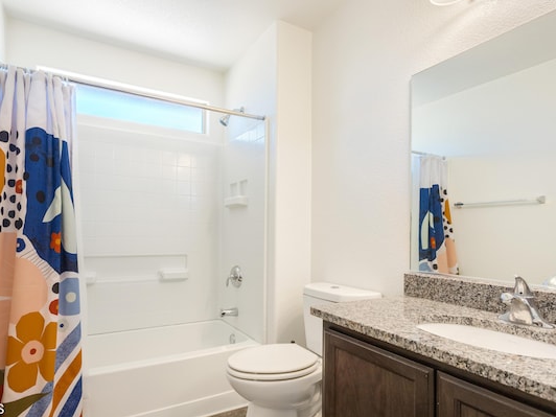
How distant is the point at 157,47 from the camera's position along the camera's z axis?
2448 mm

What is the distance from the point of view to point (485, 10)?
1.30m

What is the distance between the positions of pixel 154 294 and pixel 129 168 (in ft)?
3.41

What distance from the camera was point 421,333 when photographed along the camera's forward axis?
93 centimetres

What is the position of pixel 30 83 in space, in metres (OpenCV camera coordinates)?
(-1.22, -0.62, 1.52)

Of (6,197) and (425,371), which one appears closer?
(425,371)

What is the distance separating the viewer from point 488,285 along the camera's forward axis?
122 centimetres

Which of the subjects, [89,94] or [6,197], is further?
[89,94]

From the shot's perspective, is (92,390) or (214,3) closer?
(92,390)

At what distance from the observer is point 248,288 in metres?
2.35

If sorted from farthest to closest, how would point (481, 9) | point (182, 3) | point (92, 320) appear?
point (92, 320) > point (182, 3) > point (481, 9)

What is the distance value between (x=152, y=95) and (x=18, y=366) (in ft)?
5.10

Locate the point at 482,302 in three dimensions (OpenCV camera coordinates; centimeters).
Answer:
(76, 35, 123)

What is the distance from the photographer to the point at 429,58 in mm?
1503

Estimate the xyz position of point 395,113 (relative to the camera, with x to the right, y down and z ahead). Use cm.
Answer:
(59, -48, 165)

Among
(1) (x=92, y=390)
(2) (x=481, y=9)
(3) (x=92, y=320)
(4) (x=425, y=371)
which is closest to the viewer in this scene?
(4) (x=425, y=371)

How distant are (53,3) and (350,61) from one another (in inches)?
73.8

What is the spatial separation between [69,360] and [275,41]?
218cm

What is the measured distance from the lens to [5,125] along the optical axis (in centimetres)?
143

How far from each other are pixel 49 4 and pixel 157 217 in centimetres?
158

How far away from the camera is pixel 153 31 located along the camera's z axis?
223 cm

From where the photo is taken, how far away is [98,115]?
8.02ft

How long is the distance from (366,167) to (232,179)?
1.26 metres
